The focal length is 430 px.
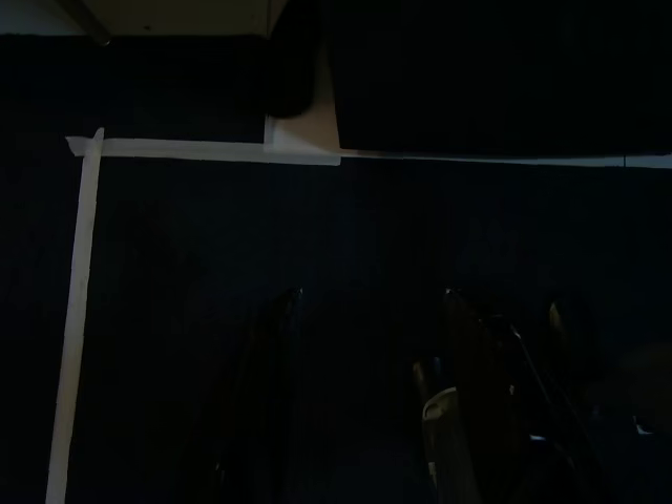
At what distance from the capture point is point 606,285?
634mm

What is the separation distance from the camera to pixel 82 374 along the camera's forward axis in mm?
638

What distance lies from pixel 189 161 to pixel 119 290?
0.225 meters

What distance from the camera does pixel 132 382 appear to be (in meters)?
0.636

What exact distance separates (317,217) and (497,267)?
28.0 centimetres

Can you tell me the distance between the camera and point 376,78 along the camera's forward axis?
0.423 metres

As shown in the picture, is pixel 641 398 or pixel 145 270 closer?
pixel 641 398

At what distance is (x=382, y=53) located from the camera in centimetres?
38.0

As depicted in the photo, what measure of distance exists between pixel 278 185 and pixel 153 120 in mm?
225

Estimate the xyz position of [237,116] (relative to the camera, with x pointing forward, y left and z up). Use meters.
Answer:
(0.669, 0.160, 0.210)

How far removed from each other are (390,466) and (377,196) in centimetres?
39.4

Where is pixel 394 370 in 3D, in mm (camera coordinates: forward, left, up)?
(625, -79, -175)

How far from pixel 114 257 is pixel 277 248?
251 millimetres

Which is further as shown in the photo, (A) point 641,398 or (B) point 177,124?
(B) point 177,124

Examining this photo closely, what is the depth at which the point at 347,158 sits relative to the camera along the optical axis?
25.96 inches

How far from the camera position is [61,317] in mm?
648

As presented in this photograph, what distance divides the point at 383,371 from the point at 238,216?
317mm

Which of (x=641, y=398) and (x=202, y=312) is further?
(x=202, y=312)

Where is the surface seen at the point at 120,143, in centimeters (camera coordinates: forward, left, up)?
(66.9, 34.6, 16.8)

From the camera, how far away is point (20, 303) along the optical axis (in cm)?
65.1

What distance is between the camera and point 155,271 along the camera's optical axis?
2.135 ft
